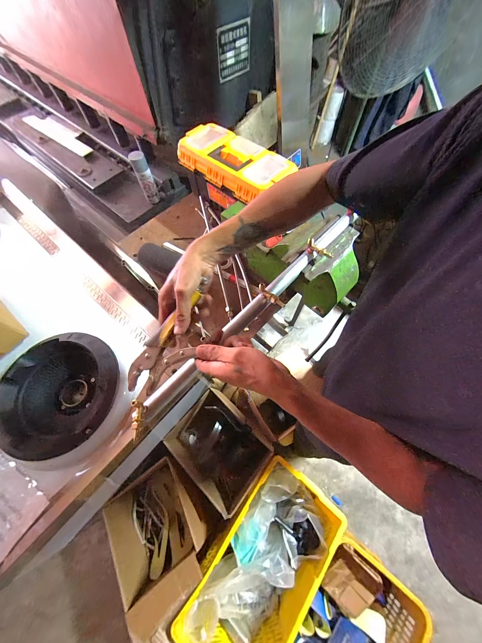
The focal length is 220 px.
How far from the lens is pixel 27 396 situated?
70.7cm

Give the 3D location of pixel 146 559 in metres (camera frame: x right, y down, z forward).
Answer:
(-0.385, 0.970, 0.903)

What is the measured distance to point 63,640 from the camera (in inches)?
35.77

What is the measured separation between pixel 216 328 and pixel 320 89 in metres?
2.38

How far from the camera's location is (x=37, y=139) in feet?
3.99

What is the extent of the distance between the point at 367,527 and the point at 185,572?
833 mm

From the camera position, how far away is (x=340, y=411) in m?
0.30

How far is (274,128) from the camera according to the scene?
124.7 cm

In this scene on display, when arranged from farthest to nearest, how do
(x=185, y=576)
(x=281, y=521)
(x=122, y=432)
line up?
(x=281, y=521), (x=185, y=576), (x=122, y=432)

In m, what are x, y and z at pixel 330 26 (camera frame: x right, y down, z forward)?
(0.659, -2.163, 1.629)

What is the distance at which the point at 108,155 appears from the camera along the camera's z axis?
3.754ft

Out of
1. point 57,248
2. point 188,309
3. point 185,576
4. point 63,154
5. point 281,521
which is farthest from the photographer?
point 63,154

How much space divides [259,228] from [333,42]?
98.32 inches

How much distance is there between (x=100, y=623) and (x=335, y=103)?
11.818 feet

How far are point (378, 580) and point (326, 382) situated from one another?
3.068 ft

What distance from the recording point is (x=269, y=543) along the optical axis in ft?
2.90

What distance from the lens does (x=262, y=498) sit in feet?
3.07

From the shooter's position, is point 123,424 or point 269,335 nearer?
point 123,424

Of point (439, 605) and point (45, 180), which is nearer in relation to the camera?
point (439, 605)

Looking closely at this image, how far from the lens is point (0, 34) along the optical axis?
1188 mm

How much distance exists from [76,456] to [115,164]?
127.3 cm

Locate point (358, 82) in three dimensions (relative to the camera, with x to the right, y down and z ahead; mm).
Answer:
(542, -1107, 1028)
